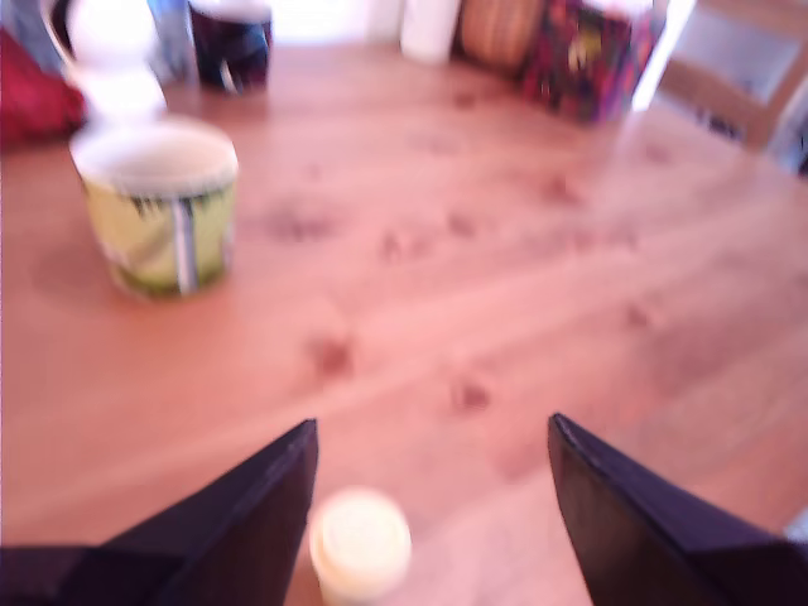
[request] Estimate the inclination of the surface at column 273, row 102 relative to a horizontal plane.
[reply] around 0°
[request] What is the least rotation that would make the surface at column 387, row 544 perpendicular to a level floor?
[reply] around 86°
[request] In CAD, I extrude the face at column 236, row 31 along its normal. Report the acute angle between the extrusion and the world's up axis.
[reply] around 89°
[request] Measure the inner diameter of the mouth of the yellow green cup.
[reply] around 7.6 cm
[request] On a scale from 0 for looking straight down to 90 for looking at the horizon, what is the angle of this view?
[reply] around 51°
